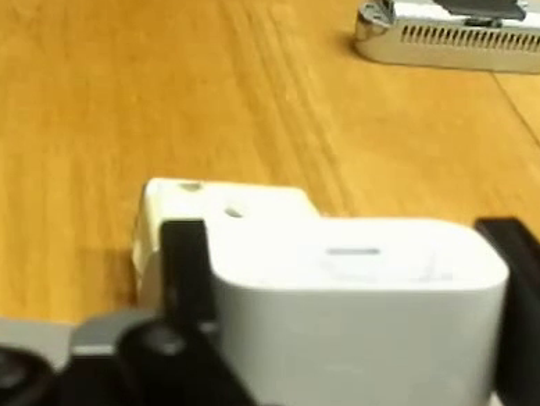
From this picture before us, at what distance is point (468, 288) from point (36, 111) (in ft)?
0.707

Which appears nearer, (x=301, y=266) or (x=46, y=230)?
(x=301, y=266)

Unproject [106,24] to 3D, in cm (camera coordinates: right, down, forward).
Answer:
(-6.4, -6.9, 39.4)

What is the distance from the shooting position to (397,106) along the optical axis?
15.20 inches

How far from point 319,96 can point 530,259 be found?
0.229m

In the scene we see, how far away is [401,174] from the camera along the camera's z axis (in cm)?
34.7

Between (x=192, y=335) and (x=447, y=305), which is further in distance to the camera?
(x=447, y=305)

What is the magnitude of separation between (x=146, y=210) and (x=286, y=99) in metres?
0.130

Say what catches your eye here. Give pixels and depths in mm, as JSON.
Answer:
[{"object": "charger brick", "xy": [358, 371], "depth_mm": 149}]

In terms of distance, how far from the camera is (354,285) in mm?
146

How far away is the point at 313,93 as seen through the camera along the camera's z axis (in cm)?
38.1

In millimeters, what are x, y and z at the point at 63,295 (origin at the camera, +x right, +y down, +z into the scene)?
(-54, 24, 261)

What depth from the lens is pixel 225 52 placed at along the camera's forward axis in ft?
1.293

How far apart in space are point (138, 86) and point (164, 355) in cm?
24.8

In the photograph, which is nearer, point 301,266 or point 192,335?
point 192,335

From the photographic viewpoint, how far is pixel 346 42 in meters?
0.423

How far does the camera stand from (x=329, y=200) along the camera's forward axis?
0.325 m

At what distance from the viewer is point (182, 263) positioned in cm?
15.1
